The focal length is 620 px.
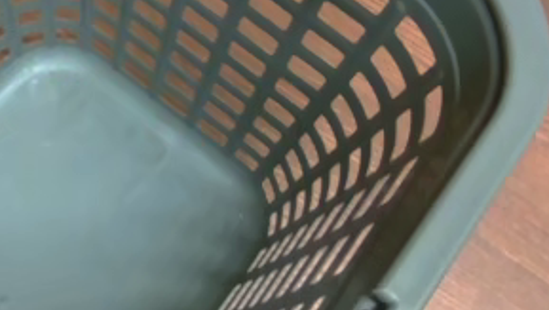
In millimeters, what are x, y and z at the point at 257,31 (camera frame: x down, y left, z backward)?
(-72, 11, -367)

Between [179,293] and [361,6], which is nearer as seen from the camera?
[361,6]

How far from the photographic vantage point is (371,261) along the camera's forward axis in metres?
0.208

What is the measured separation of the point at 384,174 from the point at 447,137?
0.057 m

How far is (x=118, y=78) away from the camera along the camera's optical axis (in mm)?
464

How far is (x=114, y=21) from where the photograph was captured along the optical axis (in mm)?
421

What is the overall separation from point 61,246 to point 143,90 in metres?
0.131

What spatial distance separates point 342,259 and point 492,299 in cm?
31.2

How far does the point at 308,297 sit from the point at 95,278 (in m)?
0.212

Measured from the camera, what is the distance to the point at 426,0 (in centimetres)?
26.2

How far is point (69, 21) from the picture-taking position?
0.437m

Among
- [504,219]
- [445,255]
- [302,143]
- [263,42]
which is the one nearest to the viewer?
[445,255]

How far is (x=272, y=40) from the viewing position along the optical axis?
363mm

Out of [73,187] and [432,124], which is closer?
[432,124]

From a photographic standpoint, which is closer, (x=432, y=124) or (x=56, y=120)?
(x=432, y=124)

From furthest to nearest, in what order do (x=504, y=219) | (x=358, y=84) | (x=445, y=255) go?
1. (x=504, y=219)
2. (x=358, y=84)
3. (x=445, y=255)

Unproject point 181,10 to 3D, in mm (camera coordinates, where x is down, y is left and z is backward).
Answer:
(-86, 57, -371)

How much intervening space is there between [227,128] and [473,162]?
0.807ft

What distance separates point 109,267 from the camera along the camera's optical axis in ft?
1.377

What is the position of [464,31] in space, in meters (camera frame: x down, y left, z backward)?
(-0.048, -0.073, -0.253)

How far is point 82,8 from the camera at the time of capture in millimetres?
424

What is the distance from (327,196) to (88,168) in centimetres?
18.0

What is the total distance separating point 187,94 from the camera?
0.436 metres
